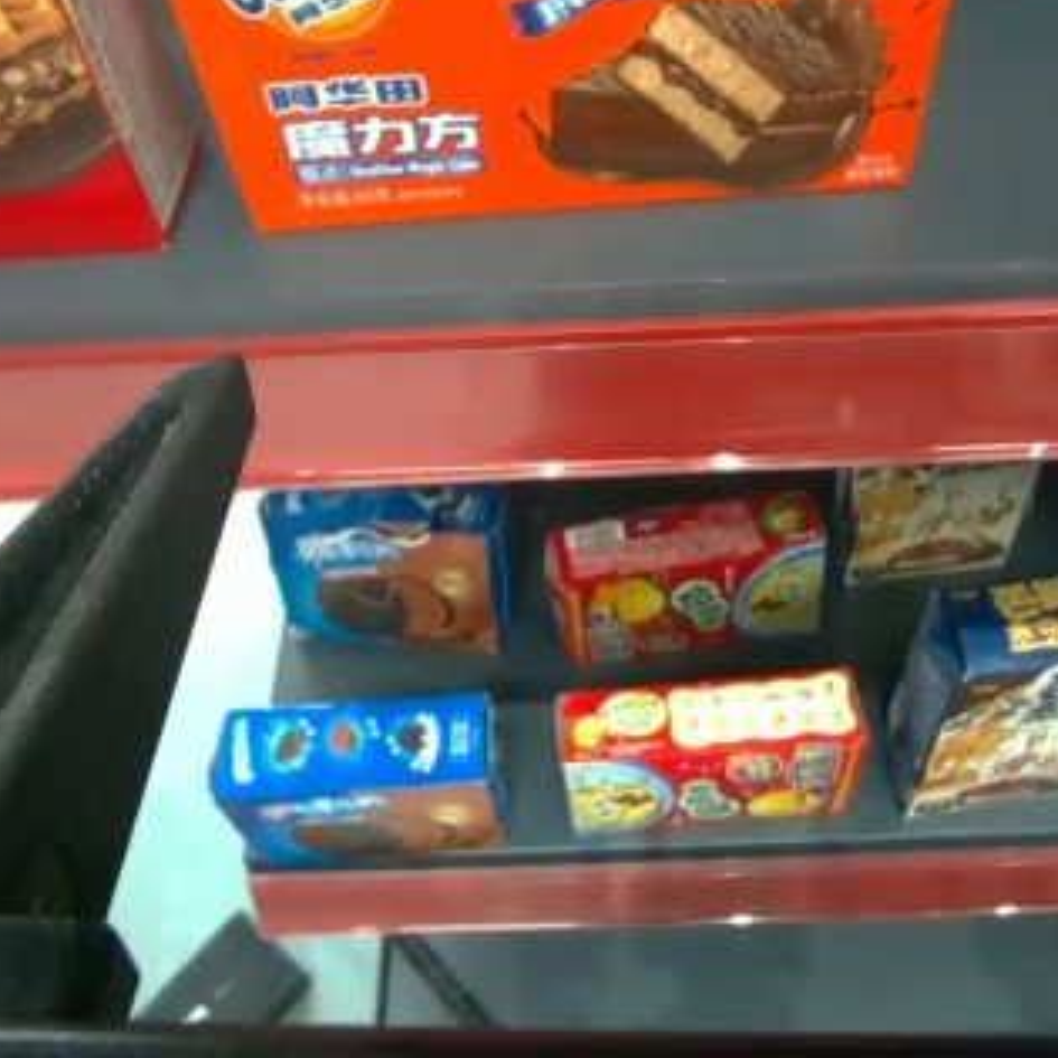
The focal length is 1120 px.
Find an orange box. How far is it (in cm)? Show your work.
Position in the image: (505, 31)
Opposite edges: (189, 40), (938, 40)
Apparent span = 938 - 189 = 749 px
Actual span ≈ 16.3 cm
Distance from the camera = focal length × actual span / apparent span = 1120 × 16.3 / 749 = 24.4 cm
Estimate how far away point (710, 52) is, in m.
0.245
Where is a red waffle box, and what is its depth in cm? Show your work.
Position in the image: (693, 576)
Opposite edges: (551, 595), (824, 560)
Apparent span = √((824 - 551)² + (595 - 560)²) = 275 px
Actual span ≈ 14.3 cm
Distance from the camera = focal length × actual span / apparent span = 1120 × 14.3 / 275 = 58.2 cm
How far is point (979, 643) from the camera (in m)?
0.490
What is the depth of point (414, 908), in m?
0.588
